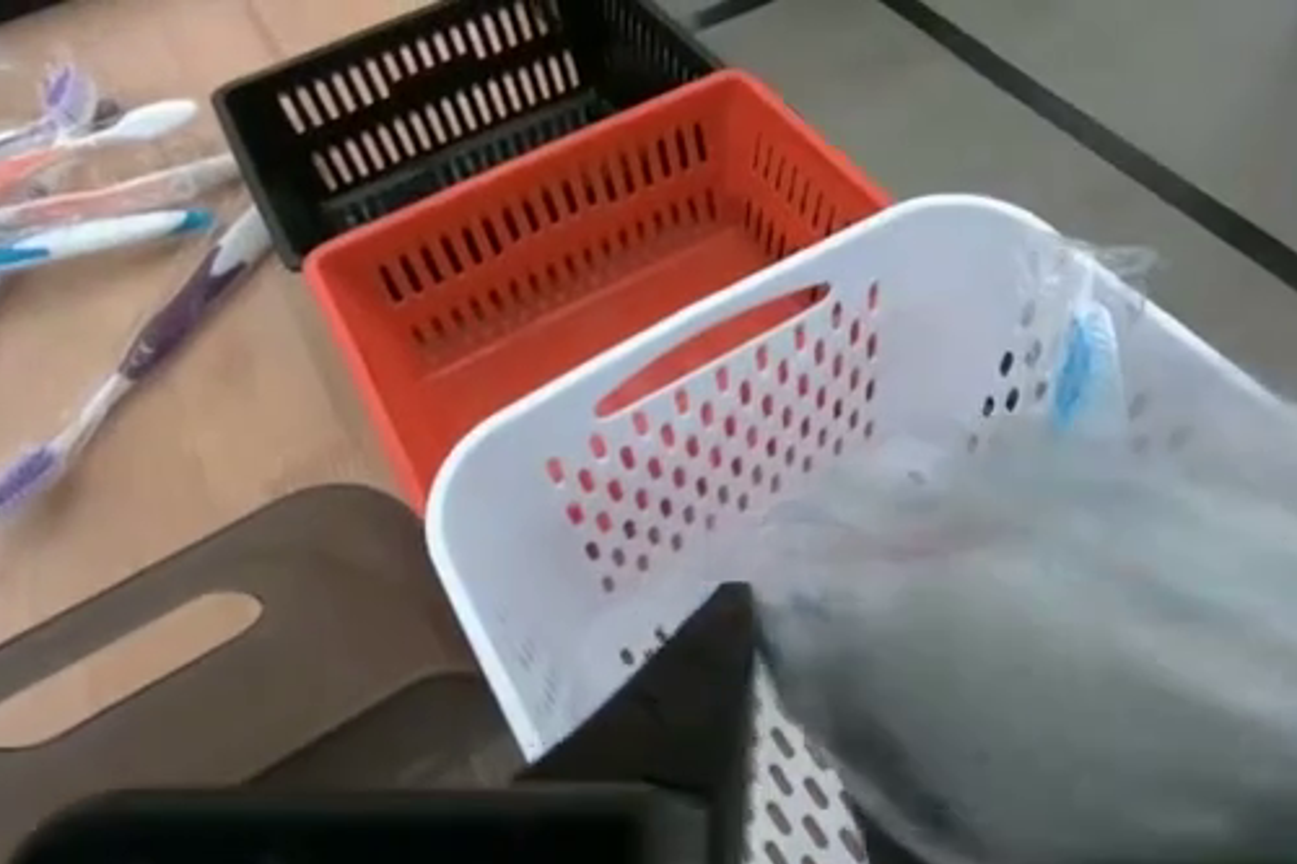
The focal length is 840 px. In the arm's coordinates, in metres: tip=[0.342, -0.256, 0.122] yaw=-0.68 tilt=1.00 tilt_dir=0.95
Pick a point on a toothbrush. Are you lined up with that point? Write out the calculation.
Toothbrush: pixel (29, 478)
Spot straight below the gripper: (790, 828)
Offset right in the image: about -0.236 m
Offset up in the image: about 0.105 m
Image right, in the arm's axes = (cos(yaw), sin(yaw)) = (cos(-0.68), sin(-0.68)) = (0.778, -0.629)
Image up, in the arm's axes = (-sin(yaw), cos(yaw)) = (0.629, 0.778)
Move = offset right * image right + offset up * image up = -0.236 * (0.778, -0.629) + 0.105 * (0.629, 0.778) = (-0.118, 0.230) m
New position = tip + move = (0.342, -0.256) + (-0.118, 0.230) = (0.224, -0.026) m
Distance to move = sqrt((-0.118)^2 + 0.230^2) = 0.259 m
Lined up (within 0.02 m)? 0.259 >= 0.02, so no
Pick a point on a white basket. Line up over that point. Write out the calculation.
White basket: pixel (582, 502)
Spot straight below the gripper: (790, 828)
Offset right in the image: about -0.043 m
Offset up in the image: about 0.060 m
Image right, in the arm's axes = (cos(yaw), sin(yaw)) = (cos(-0.68), sin(-0.68)) = (0.778, -0.629)
Image up, in the arm's axes = (-sin(yaw), cos(yaw)) = (0.629, 0.778)
Move = offset right * image right + offset up * image up = -0.043 * (0.778, -0.629) + 0.060 * (0.629, 0.778) = (0.004, 0.074) m
New position = tip + move = (0.342, -0.256) + (0.004, 0.074) = (0.346, -0.182) m
Distance to move = sqrt(0.004^2 + 0.074^2) = 0.074 m
Lined up to begin with (within 0.02 m)? 0.074 >= 0.02, so no
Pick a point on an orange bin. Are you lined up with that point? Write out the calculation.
Orange bin: pixel (512, 273)
Spot straight below the gripper: (790, 828)
Offset right in the image: about -0.081 m
Offset up in the image: about 0.166 m
Image right, in the arm's axes = (cos(yaw), sin(yaw)) = (cos(-0.68), sin(-0.68)) = (0.778, -0.629)
Image up, in the arm's axes = (-sin(yaw), cos(yaw)) = (0.629, 0.778)
Move = offset right * image right + offset up * image up = -0.081 * (0.778, -0.629) + 0.166 * (0.629, 0.778) = (0.041, 0.180) m
New position = tip + move = (0.342, -0.256) + (0.041, 0.180) = (0.383, -0.076) m
Distance to move = sqrt(0.041^2 + 0.180^2) = 0.185 m
Lined up (within 0.02 m)? 0.185 >= 0.02, so no
